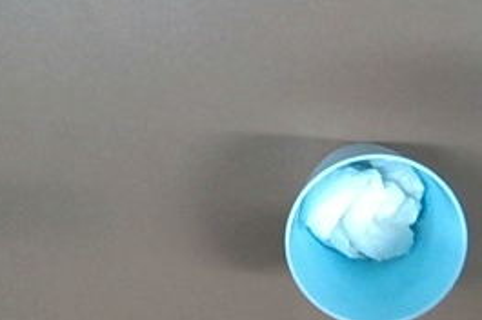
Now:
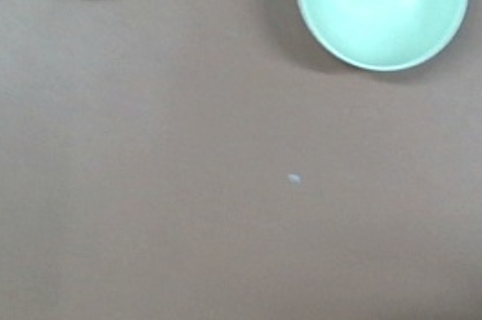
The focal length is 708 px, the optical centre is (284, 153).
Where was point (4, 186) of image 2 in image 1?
[198, 210]
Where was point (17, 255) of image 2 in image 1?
[226, 309]
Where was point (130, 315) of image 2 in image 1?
out of view
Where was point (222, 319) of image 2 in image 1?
out of view
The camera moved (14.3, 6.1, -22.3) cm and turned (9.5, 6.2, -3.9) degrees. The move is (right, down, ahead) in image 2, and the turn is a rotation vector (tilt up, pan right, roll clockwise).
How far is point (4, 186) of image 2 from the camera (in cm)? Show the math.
In image 1: (198, 210)
Lens distortion: small
With the camera's turn undone = (198, 210) rotated by (-9.5, -6.2, 3.9) degrees = (107, 324)
Disparity in y = 324 - 186 = 138 px
Pixels from centre = 324 - 153 = 171 px
Depth = (focal length × move down - pixels from centre × move ahead) / disparity = (708 × 6.1 - 171 × (-22.3)) / 138 = (4318.8 - (-3813.3)) / 138 = 8132.1 / 138 = 58.9 cm
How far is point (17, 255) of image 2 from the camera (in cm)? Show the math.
In image 1: (226, 309)
Lens distortion: small
With the camera's turn undone = (226, 309) rotated by (-9.5, -6.2, 3.9) degrees = (127, 434)
Disparity in y = 434 - 255 = 179 px
Pixels from centre = 434 - 153 = 281 px
Depth = (focal length × move down - pixels from centre × move ahead) / disparity = (708 × 6.1 - 281 × (-22.3)) / 179 = (4318.8 - (-6266.3)) / 179 = 10585.1 / 179 = 59.1 cm
